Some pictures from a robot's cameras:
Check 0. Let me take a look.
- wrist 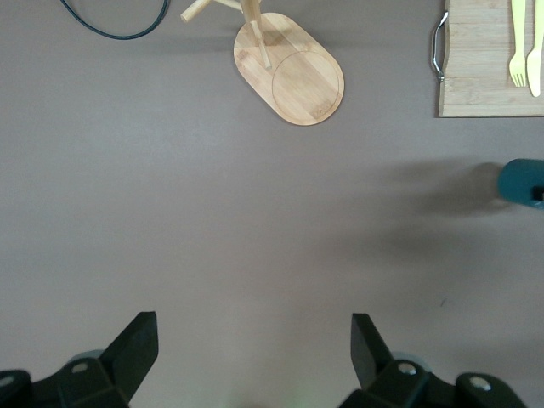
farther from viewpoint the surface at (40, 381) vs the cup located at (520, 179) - the cup located at (520, 179)
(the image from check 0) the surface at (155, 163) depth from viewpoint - 0.623 meters
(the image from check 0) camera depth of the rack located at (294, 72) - 0.585 meters
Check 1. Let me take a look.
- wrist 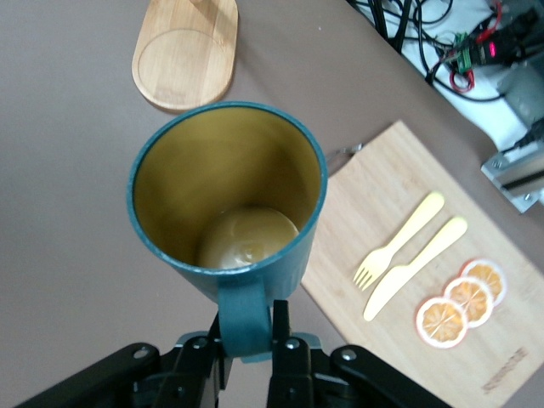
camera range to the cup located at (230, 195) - 0.210 meters
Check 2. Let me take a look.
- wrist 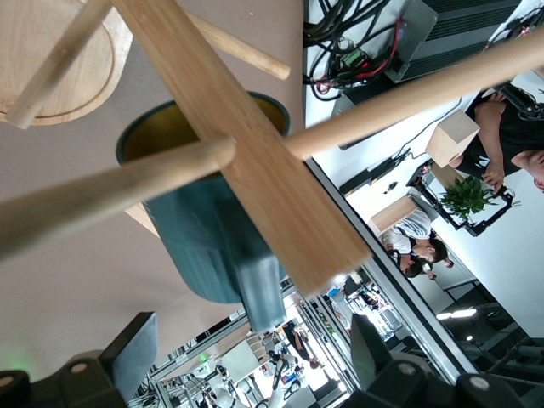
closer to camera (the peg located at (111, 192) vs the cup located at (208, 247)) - the peg
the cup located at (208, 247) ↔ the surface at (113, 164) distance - 0.345 meters
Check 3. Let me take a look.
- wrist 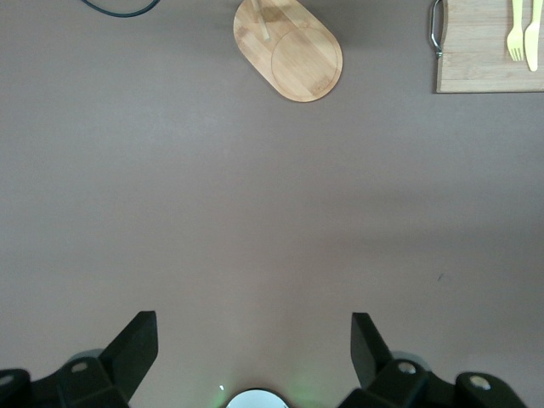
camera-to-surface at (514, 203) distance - 0.639 meters
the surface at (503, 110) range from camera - 0.610 meters
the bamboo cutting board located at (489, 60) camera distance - 0.581 meters
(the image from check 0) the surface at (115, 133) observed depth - 0.616 meters
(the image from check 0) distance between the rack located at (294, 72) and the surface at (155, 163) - 0.308 meters
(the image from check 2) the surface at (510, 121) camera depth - 1.639 meters
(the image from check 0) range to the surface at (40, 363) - 0.690 meters
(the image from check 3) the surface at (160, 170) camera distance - 0.643 meters
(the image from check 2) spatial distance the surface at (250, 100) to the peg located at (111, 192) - 0.060 meters
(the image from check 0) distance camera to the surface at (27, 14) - 0.588 meters
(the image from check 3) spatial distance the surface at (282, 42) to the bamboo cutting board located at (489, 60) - 0.369 meters
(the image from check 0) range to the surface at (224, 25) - 0.585 meters
